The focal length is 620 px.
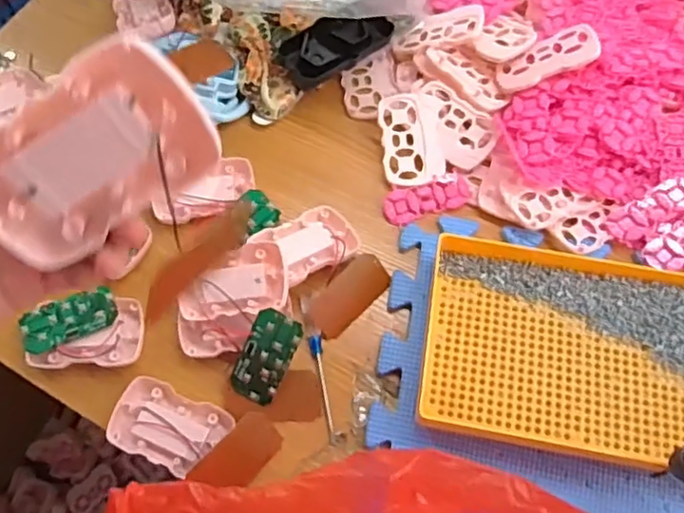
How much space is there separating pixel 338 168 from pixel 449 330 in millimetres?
186

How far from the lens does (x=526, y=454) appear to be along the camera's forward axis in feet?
1.498

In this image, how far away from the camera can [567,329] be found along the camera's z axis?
48.8cm

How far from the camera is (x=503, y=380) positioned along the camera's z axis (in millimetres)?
477

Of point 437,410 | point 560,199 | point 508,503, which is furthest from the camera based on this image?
point 560,199

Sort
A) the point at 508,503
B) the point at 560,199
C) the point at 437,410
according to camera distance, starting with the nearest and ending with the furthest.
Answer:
the point at 508,503
the point at 437,410
the point at 560,199

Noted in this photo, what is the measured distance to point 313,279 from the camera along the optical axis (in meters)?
0.509

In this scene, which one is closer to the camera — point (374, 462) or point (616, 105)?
point (374, 462)

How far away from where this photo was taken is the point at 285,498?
0.378m

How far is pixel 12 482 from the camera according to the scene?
1083mm

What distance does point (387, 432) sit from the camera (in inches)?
18.11

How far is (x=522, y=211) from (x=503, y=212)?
0.017 metres

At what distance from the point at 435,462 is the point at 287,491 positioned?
0.315 ft

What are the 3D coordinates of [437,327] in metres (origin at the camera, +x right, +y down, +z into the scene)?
(0.074, 0.055, 0.483)

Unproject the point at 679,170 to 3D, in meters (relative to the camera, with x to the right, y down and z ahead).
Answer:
(0.288, -0.074, 0.539)

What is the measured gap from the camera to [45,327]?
474 mm

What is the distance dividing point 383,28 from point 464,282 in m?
0.259

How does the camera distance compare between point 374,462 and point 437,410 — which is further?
point 437,410

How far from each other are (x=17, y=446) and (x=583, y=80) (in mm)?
1063

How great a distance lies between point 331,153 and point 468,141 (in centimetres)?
12.6

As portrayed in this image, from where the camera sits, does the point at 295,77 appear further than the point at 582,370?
Yes

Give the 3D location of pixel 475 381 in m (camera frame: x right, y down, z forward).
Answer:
(0.102, 0.096, 0.477)

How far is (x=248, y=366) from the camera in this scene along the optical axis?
46.2cm
